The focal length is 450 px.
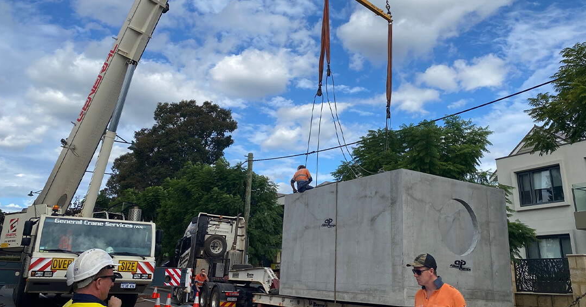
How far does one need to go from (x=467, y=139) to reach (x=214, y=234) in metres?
10.1

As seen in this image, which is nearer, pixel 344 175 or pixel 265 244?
pixel 344 175

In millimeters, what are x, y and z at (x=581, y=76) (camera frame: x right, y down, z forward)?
(6767, -1810, 10306)

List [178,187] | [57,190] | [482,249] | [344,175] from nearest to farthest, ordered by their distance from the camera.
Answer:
1. [482,249]
2. [57,190]
3. [344,175]
4. [178,187]

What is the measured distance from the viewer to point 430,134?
529 inches

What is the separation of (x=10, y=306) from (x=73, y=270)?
1501 cm

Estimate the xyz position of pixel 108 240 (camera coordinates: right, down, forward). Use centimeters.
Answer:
(-450, 213, 1099)

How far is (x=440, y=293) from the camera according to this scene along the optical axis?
12.8 feet

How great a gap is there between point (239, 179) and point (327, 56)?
16815 millimetres

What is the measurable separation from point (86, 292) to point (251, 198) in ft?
73.2

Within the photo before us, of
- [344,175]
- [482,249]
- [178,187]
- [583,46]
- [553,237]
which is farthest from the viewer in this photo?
[178,187]

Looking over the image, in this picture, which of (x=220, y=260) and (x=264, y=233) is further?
(x=264, y=233)

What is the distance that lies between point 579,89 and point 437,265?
536cm

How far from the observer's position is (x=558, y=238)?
20.5 m

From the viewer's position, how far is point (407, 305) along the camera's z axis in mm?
7290

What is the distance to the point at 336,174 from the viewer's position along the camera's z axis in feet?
58.8

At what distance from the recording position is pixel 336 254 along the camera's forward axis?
9050 millimetres

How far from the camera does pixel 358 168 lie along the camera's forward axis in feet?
50.5

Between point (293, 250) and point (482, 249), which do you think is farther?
point (293, 250)

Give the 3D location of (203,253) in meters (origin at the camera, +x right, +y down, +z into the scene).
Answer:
(-3.46, 3.85, 17.29)

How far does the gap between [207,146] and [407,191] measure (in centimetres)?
4067

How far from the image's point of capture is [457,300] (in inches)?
149

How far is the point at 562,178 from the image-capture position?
20.2 metres
